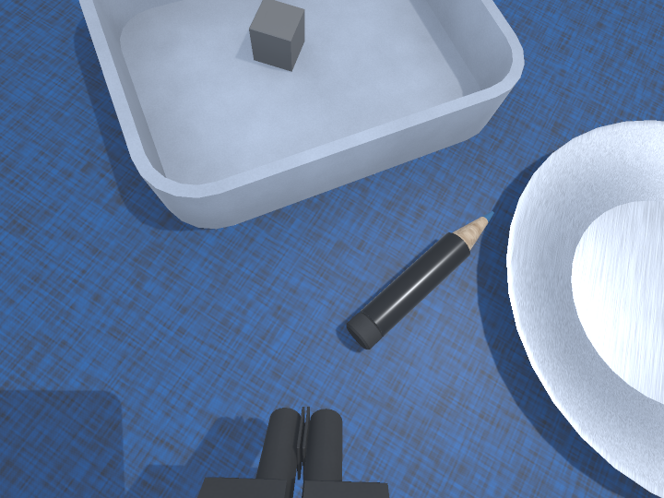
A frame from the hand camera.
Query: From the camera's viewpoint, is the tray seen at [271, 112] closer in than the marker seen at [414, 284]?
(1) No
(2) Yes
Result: (1)
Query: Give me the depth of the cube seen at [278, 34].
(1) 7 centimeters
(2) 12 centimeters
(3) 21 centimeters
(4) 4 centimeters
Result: (3)
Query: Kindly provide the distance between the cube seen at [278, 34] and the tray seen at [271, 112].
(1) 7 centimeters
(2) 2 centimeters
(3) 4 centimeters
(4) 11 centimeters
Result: (3)
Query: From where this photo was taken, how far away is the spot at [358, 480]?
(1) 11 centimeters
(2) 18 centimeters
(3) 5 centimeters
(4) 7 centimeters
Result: (2)
